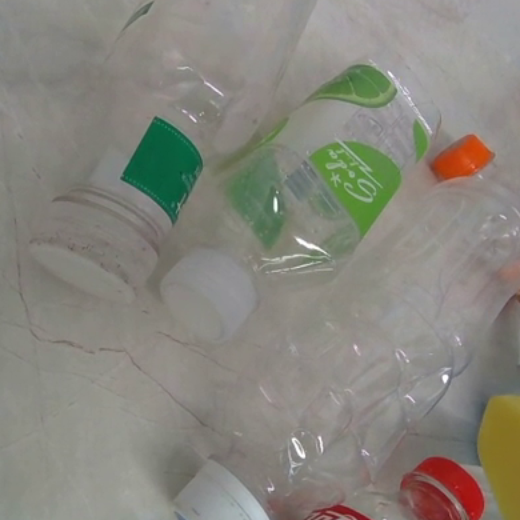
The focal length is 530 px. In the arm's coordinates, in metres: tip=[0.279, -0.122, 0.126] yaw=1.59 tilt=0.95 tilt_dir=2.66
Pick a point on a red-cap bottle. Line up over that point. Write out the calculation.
Red-cap bottle: at (435, 498)
Where the gripper would land: (41, 419)
Error right in the picture ≈ 0.157 m
Error up in the picture ≈ -0.034 m
Picture right, in the arm's axes = (cos(yaw), sin(yaw)) = (cos(1.59), sin(1.59)) = (-0.019, 1.000)
Picture up, in the arm's axes = (-sin(yaw), cos(yaw)) = (-1.000, -0.019)
Move = error right × picture right + error up × picture up = 0.157 × (-0.019, 1.000) + (-0.034) × (-1.000, -0.019) = (0.031, 0.158) m
Goal = tip + move = (0.279, -0.122) + (0.031, 0.158) = (0.310, 0.036) m
Distance to move = √(0.031² + 0.158²) = 0.161 m
Already lined up (within 0.02 m)? 0.161 ≥ 0.02, so no
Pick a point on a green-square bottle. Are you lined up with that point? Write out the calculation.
Green-square bottle: at (183, 106)
Where the gripper would land: (41, 419)
Error right in the picture ≈ 0.023 m
Error up in the picture ≈ 0.102 m
Picture right, in the arm's axes = (cos(yaw), sin(yaw)) = (cos(1.59), sin(1.59)) = (-0.019, 1.000)
Picture up, in the arm's axes = (-sin(yaw), cos(yaw)) = (-1.000, -0.019)
Move = error right × picture right + error up × picture up = 0.023 × (-0.019, 1.000) + 0.102 × (-1.000, -0.019) = (-0.102, 0.021) m
Goal = tip + move = (0.279, -0.122) + (-0.102, 0.021) = (0.177, -0.101) m
Distance to move = √((-0.102)² + 0.021²) = 0.104 m
Lined up (within 0.02 m)? 0.104 ≥ 0.02, so no
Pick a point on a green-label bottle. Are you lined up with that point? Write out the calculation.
Green-label bottle: at (342, 166)
Where the gripper would land: (41, 419)
Error right in the picture ≈ 0.089 m
Error up in the picture ≈ 0.092 m
Picture right, in the arm's axes = (cos(yaw), sin(yaw)) = (cos(1.59), sin(1.59)) = (-0.019, 1.000)
Picture up, in the arm's axes = (-sin(yaw), cos(yaw)) = (-1.000, -0.019)
Move = error right × picture right + error up × picture up = 0.089 × (-0.019, 1.000) + 0.092 × (-1.000, -0.019) = (-0.094, 0.087) m
Goal = tip + move = (0.279, -0.122) + (-0.094, 0.087) = (0.185, -0.035) m
Distance to move = √((-0.094)² + 0.087²) = 0.128 m
Lined up (within 0.02 m)? 0.128 ≥ 0.02, so no
